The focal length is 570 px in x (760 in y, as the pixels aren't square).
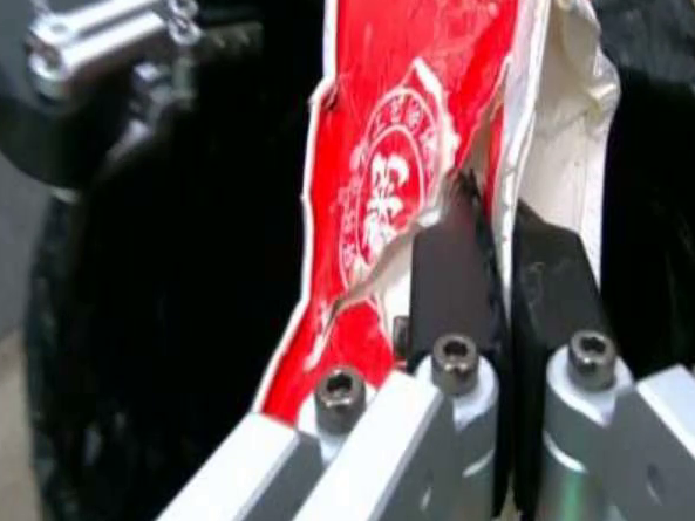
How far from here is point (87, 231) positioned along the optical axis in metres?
0.23

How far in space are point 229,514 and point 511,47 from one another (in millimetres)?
93

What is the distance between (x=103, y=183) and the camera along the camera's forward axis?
0.22 metres

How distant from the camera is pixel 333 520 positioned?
0.07 m

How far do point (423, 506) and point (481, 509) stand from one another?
1.8cm

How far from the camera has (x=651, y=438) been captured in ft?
0.24

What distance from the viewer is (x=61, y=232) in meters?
0.23

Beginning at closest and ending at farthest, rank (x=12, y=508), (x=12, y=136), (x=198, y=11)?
(x=12, y=136), (x=198, y=11), (x=12, y=508)

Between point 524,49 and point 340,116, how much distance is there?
2.51 inches

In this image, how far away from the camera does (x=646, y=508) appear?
0.07 m

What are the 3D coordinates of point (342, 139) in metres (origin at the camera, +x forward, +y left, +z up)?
(0.165, 0.001, 0.026)

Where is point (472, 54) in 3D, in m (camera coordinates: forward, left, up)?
(0.131, -0.030, 0.036)

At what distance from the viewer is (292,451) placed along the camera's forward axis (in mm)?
80

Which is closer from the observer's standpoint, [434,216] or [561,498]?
[561,498]

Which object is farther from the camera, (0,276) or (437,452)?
(0,276)

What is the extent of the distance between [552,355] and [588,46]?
65mm

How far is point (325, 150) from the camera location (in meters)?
0.17
